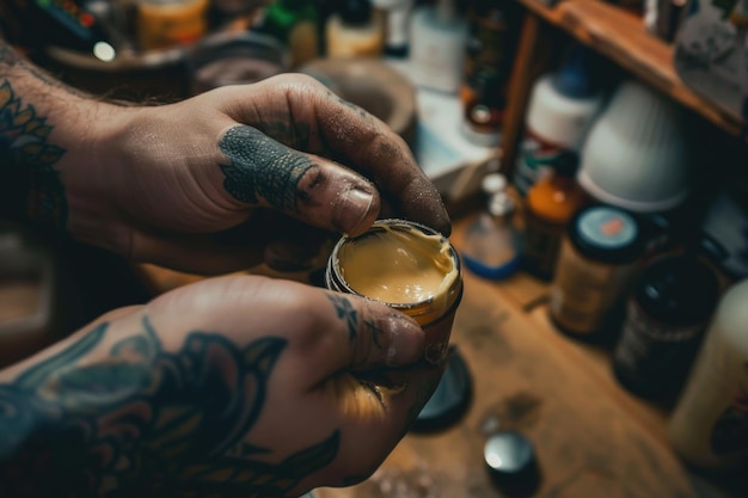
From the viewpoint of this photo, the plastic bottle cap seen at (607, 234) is 0.61 metres away.
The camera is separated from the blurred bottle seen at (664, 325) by 0.58 metres.
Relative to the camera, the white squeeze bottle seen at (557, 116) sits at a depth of 0.66 metres.
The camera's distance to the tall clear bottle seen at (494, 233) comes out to 0.69 metres.
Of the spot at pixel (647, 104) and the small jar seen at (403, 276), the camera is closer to the small jar seen at (403, 276).
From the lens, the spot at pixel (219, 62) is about 0.72 metres away.
